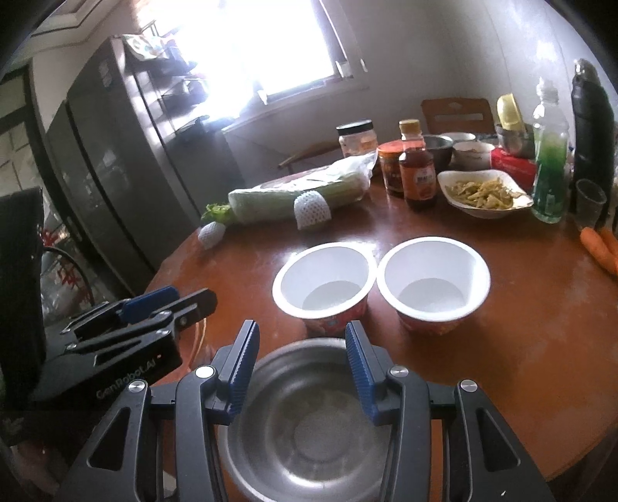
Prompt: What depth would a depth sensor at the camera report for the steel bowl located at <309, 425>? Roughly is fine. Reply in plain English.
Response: Its depth is about 17 centimeters.

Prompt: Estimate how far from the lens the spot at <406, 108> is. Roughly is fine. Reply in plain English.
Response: About 105 centimeters from the camera.

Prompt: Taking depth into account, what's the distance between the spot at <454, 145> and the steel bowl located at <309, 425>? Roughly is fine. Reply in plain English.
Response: My estimate is 60 centimeters.

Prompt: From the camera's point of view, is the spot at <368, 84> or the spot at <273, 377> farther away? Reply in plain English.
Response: The spot at <368, 84> is more distant.

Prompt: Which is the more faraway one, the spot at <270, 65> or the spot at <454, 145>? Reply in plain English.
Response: The spot at <270, 65> is deeper.

